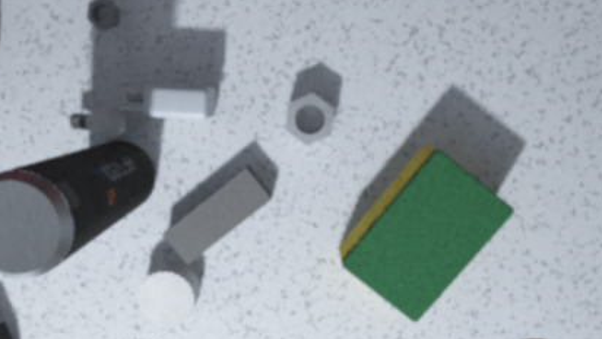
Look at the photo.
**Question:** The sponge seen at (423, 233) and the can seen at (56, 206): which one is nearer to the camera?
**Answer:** can

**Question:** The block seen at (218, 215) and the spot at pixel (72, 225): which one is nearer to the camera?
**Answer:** spot at pixel (72, 225)

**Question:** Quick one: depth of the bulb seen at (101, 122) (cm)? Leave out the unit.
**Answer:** 31.8

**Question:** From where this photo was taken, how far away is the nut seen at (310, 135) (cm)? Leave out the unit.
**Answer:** 32.4

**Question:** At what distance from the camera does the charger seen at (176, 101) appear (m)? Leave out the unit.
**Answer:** 0.305

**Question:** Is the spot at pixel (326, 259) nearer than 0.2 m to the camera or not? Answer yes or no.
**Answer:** No

